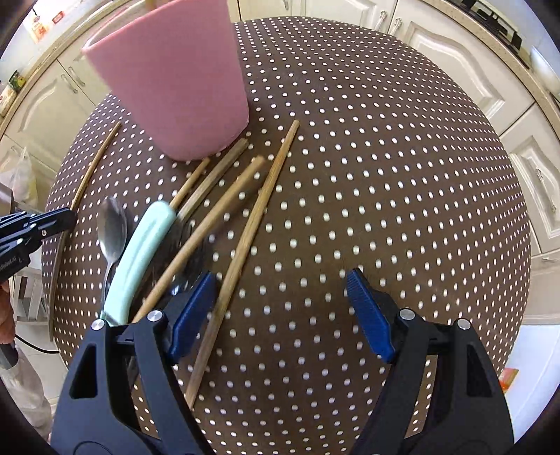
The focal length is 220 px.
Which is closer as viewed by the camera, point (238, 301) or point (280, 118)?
point (238, 301)

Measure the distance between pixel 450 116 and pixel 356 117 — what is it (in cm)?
12.0

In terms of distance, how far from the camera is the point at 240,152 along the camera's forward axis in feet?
0.483

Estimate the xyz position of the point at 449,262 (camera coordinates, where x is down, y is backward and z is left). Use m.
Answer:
(0.033, -0.121, -0.123)

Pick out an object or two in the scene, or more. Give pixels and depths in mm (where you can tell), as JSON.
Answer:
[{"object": "cup", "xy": [174, 77]}, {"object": "spoon", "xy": [112, 230], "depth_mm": 134}, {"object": "mint-handled utensil", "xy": [139, 259], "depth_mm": 119}]

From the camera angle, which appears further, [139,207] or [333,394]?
[139,207]

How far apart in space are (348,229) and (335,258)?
0.020m

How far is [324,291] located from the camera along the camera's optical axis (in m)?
0.123

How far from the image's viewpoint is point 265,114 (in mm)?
155

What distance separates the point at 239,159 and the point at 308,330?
122mm

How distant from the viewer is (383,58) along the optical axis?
17.9 cm

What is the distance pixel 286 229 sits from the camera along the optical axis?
13.2cm

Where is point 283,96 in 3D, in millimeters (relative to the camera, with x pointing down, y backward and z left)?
(-101, -160, -2)

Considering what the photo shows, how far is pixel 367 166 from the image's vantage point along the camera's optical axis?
5.54 inches

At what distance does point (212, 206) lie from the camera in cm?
13.9

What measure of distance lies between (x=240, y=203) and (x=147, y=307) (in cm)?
9.4

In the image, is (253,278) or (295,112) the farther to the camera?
(295,112)

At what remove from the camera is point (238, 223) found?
136mm
